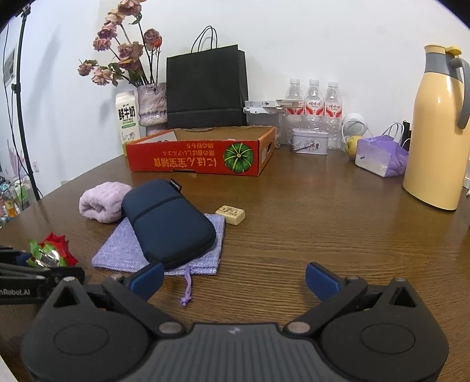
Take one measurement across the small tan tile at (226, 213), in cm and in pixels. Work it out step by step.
Actual size ≈ 3.7 cm
Edges: (215, 211), (244, 218)
Apparent size = √((244 − 215)² + (218 − 211)²) = 30 px
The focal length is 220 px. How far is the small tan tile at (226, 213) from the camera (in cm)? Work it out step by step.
Distance = focal length × actual size / apparent size = 220 × 3.7 / 30 = 27.1 cm
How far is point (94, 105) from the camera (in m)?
0.79
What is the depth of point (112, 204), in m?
0.25
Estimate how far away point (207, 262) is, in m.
0.19
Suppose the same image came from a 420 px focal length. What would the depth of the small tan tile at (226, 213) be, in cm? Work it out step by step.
Distance = focal length × actual size / apparent size = 420 × 3.7 / 30 = 51.8 cm
